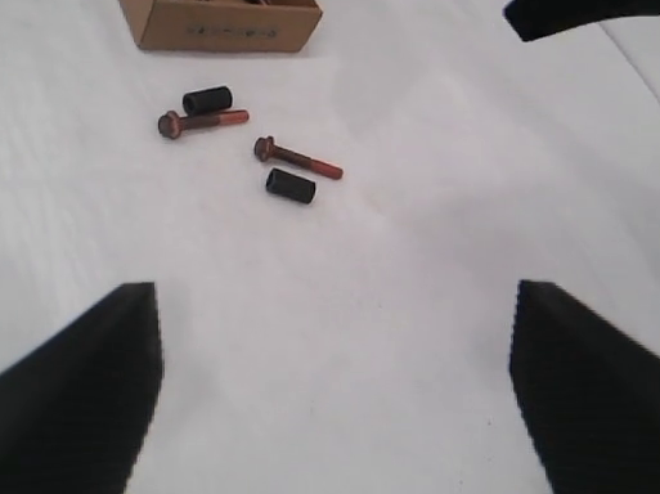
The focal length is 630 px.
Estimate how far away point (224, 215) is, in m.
0.426
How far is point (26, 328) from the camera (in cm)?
32.9
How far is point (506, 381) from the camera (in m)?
0.448
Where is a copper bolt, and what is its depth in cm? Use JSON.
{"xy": [268, 151], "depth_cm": 45.9}
